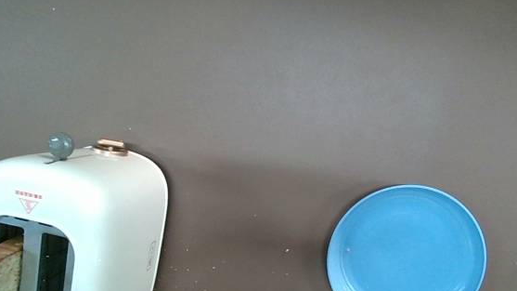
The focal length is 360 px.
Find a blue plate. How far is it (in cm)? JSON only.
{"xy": [407, 253], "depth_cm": 47.1}
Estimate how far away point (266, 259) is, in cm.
48.5
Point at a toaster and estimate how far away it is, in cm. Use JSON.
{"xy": [87, 211], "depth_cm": 31.3}
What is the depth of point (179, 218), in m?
0.479
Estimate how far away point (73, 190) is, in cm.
31.1
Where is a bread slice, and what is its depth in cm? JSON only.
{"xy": [6, 254], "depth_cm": 31.4}
